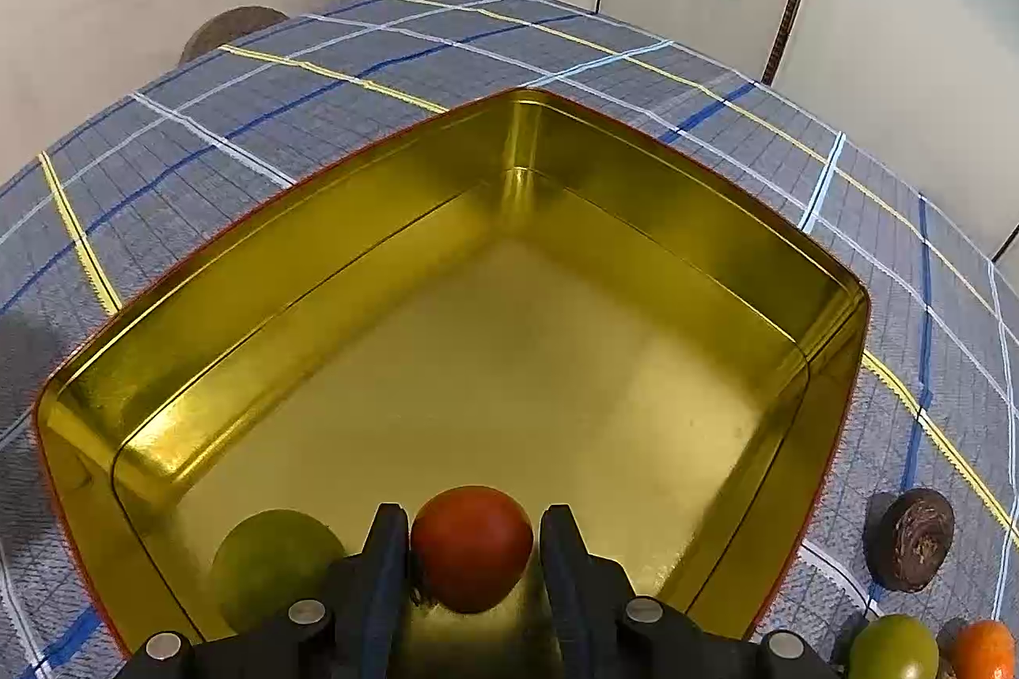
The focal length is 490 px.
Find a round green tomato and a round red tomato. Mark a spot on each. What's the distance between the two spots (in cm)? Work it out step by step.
Round green tomato: pixel (270, 566), depth ≈ 10.2 cm
Round red tomato: pixel (472, 548), depth ≈ 10.1 cm
Difference in the image plane ≈ 4.8 cm
Depth difference = 10.2 − 10.1 = 0.1 cm
Straight-line distance = √(difference in the image plane² + depth difference²) = √(4.8² + 0.1²) = 4.8 cm
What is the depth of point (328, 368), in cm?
16.6
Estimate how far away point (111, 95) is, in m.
0.972
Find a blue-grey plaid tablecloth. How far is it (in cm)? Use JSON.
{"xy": [176, 158], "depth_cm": 24.7}
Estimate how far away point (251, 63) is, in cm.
33.1
